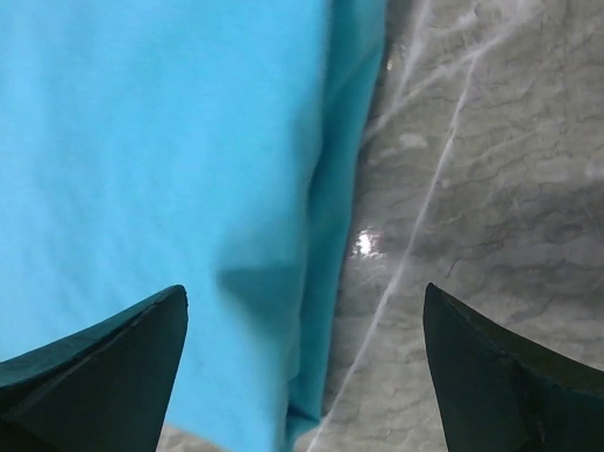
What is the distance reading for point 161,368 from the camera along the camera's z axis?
125 mm

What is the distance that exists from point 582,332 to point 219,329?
13.0 cm

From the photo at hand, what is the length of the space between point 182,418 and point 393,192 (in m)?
0.13

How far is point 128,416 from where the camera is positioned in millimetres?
104

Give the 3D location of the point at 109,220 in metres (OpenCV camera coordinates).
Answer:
(-0.075, -0.002, 0.181)

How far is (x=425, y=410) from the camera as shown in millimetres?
188

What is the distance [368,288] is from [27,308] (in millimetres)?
157

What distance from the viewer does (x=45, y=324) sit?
21.0cm

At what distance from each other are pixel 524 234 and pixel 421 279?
4.0 centimetres

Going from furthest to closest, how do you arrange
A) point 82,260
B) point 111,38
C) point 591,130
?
point 82,260
point 111,38
point 591,130

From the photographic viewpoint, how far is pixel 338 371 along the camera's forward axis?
0.20 meters

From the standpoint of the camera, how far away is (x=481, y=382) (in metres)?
0.09

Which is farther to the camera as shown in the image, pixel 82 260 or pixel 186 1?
pixel 82 260

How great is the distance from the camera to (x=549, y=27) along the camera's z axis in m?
0.13

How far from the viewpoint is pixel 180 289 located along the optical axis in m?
0.14

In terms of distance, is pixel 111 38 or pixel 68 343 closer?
pixel 68 343

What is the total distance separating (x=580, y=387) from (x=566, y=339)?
0.10 metres

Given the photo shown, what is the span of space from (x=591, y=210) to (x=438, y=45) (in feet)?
0.24

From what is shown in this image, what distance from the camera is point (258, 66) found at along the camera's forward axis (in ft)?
0.45

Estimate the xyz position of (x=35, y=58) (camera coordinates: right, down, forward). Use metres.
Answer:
(-0.101, -0.063, 0.177)

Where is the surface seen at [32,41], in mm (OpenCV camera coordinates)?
(-101, -69, 176)

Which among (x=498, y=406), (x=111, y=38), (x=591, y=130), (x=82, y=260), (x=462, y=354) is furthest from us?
(x=82, y=260)

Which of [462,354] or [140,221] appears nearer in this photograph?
[462,354]
